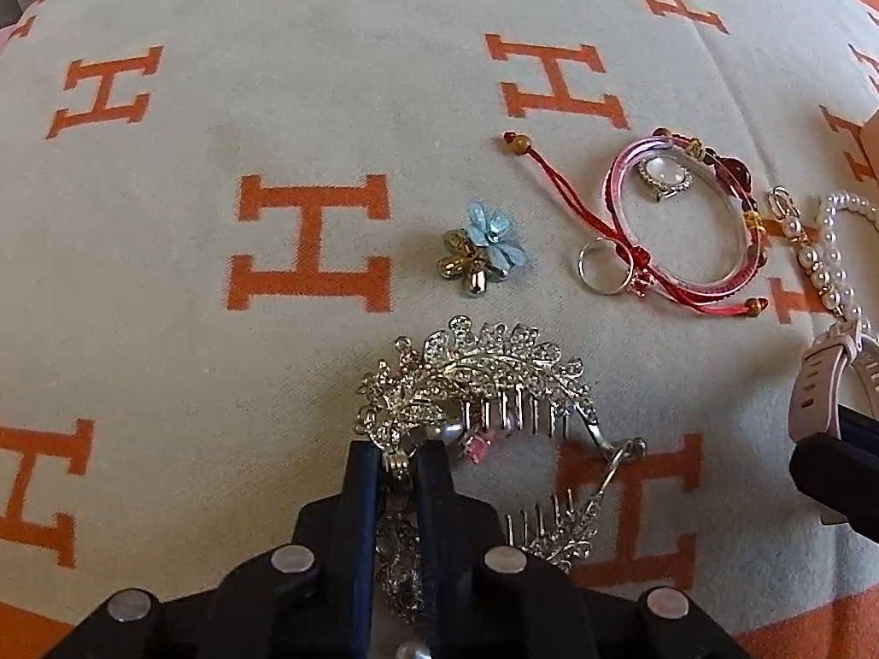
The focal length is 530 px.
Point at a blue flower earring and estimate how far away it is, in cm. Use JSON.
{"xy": [482, 250], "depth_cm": 13.4}
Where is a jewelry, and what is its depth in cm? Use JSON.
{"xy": [723, 172], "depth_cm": 15.0}
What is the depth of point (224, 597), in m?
0.067
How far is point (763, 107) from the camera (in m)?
0.170
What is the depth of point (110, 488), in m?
0.126
